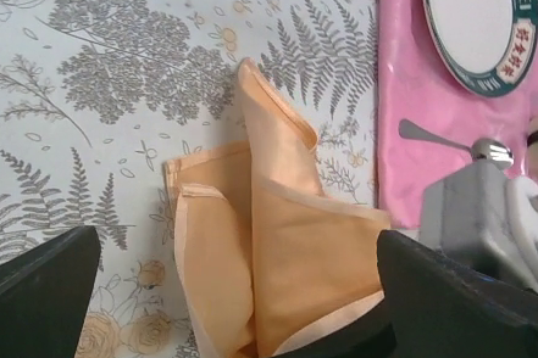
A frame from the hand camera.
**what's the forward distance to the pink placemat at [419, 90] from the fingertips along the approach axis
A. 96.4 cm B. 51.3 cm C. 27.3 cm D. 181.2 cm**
C

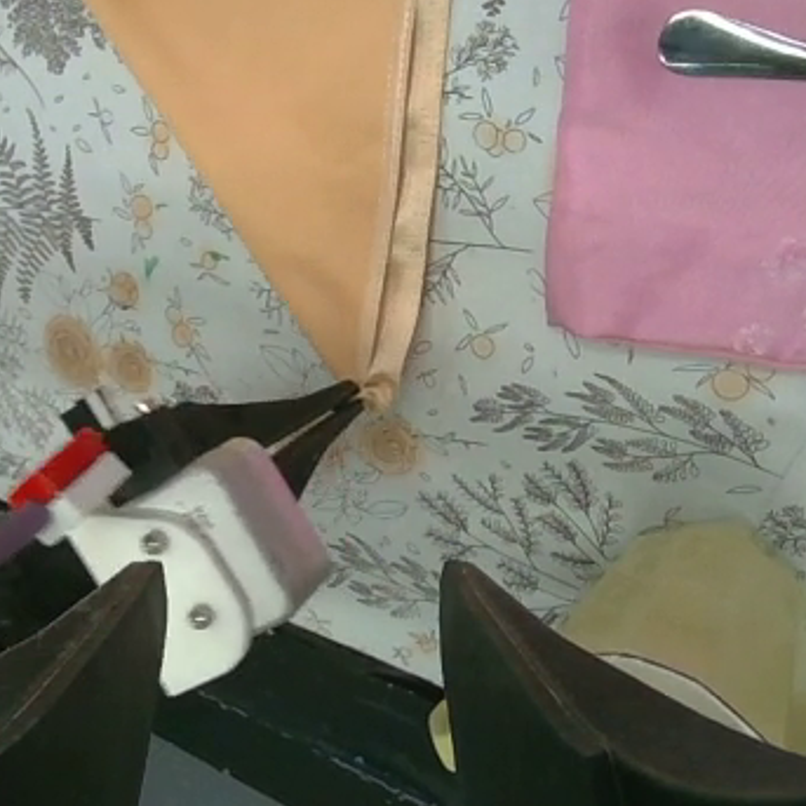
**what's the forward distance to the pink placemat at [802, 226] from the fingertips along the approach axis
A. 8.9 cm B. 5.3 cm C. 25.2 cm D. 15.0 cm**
D

